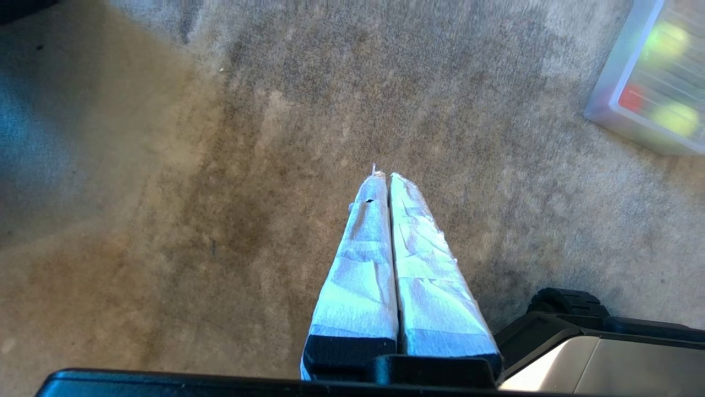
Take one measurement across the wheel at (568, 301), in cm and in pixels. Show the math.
Actual size ~ 10.0 cm
Opposite edges: (531, 299), (600, 304)
Size in the image = sqrt((600 - 531)**2 + (304 - 299)**2) = 69 px
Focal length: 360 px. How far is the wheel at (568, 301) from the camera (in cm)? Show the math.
Depth = focal length * actual size / size in the image = 360 * 10.0 / 69 = 52.2 cm
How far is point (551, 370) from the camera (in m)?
0.342
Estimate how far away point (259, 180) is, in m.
0.575
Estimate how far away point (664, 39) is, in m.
0.531
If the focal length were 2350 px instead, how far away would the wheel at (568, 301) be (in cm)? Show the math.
Depth = focal length * actual size / size in the image = 2350 * 10.0 / 69 = 340.6 cm
